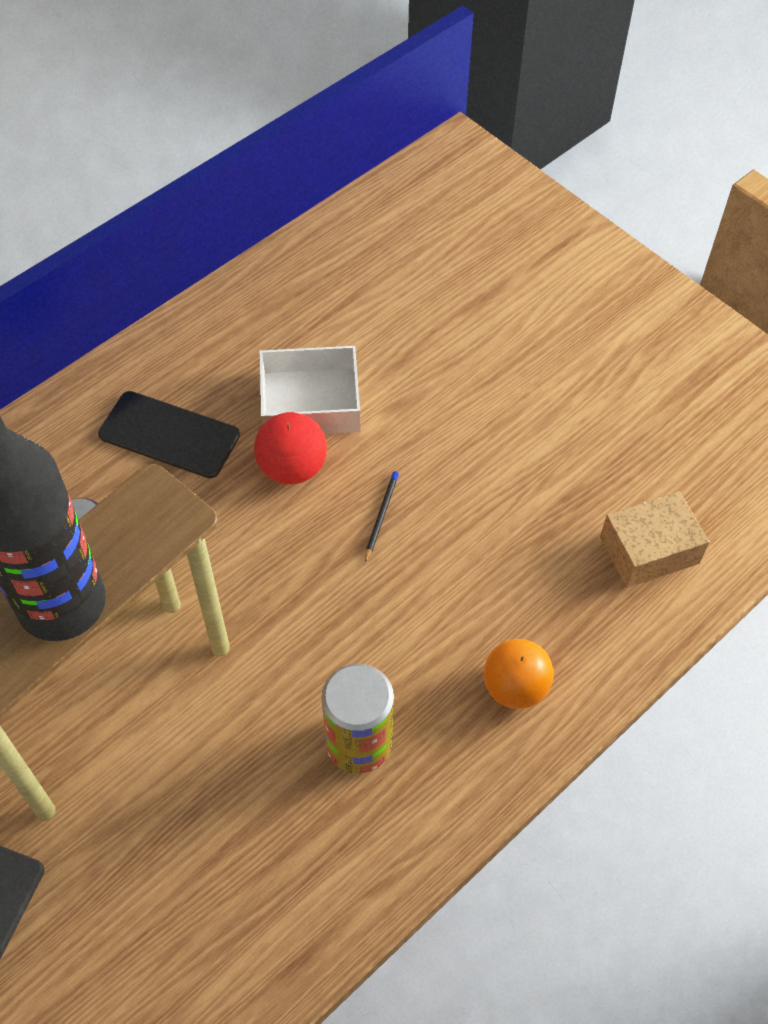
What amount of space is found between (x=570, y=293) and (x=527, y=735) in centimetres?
58.7

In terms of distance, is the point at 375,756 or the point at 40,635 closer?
the point at 40,635

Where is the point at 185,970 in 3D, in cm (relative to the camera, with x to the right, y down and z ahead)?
(-18.0, 41.5, 113.6)

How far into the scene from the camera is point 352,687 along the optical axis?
114.9cm

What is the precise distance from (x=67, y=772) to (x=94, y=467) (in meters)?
0.359

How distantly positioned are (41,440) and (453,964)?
3.365ft

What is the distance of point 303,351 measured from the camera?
1.458m

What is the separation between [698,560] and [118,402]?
680mm

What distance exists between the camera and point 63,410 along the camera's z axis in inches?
57.51

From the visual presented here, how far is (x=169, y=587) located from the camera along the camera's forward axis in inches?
50.37

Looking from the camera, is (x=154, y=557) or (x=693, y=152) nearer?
(x=154, y=557)

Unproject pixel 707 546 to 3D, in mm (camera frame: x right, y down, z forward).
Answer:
(342, 36, 1326)

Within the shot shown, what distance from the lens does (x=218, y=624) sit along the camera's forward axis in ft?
4.066

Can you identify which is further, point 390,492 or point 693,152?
point 693,152

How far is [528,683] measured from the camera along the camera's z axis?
1222 mm

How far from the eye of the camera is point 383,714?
3.731 ft

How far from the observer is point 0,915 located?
1.149 m
